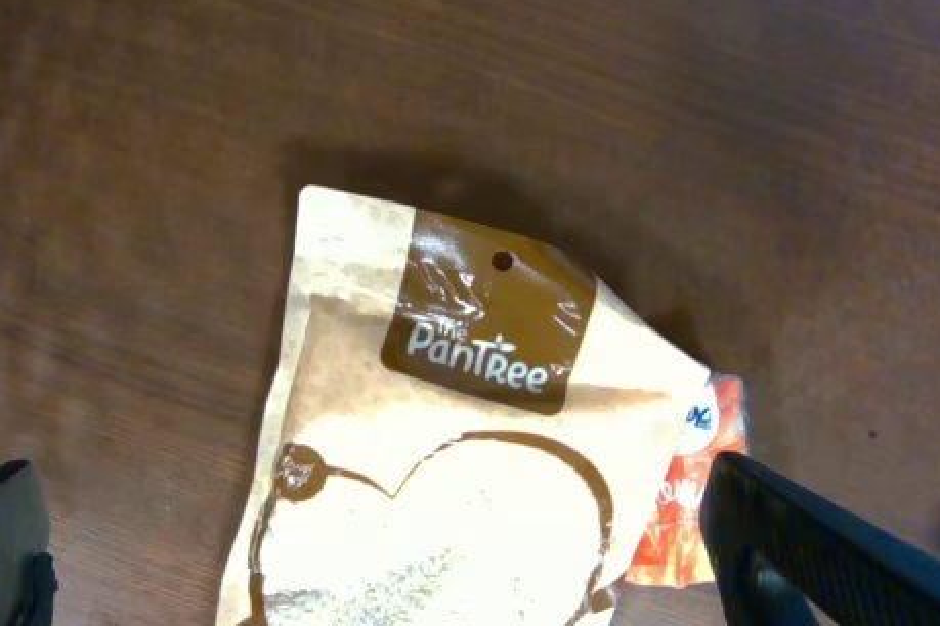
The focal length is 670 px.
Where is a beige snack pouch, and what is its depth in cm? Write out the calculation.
Pixel: (480, 397)
Edges: (266, 405), (658, 484)
Size in pixels = √((658 - 266)² + (484 - 405)²) = 400 px
True size ≈ 15.1 cm
Depth = focal length × true size / size in pixels = 670 × 15.1 / 400 = 25.3 cm
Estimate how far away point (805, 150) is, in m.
0.27
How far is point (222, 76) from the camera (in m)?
0.28
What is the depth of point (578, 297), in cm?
23.6
